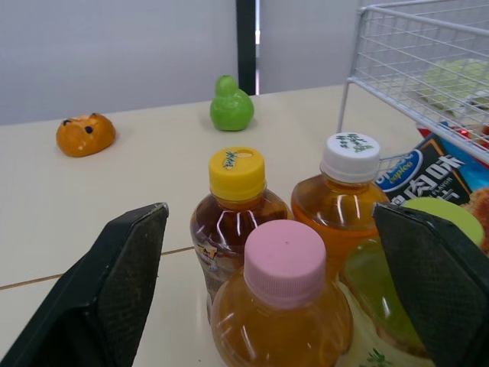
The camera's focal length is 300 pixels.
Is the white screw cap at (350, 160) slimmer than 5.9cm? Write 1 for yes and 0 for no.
1
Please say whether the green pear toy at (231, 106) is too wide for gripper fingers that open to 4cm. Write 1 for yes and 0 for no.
1
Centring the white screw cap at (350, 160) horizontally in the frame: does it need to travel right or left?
left
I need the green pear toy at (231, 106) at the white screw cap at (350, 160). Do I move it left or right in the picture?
right
